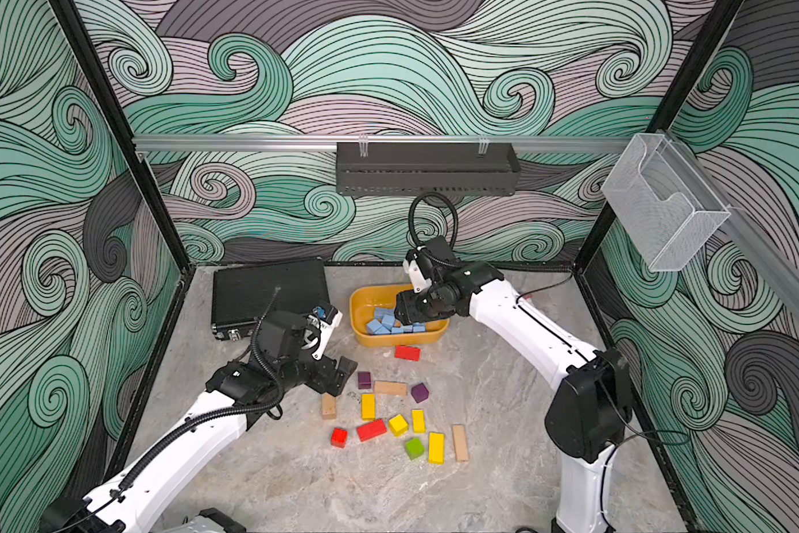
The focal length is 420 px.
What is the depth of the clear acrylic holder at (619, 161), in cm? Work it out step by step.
Edges: (601, 189), (637, 133)
Actual span ~ 14.4 cm
Span in the image = sqrt((637 - 601)**2 + (189 - 133)**2) = 67 px
Distance from the camera = focal length * actual span / span in the image = 420 * 14.4 / 67 = 90.3 cm
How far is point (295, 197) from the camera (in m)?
1.113
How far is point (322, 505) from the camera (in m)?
0.812
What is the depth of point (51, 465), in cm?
75.4
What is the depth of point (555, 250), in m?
1.253
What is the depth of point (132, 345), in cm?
101.8
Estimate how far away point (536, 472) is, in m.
0.855
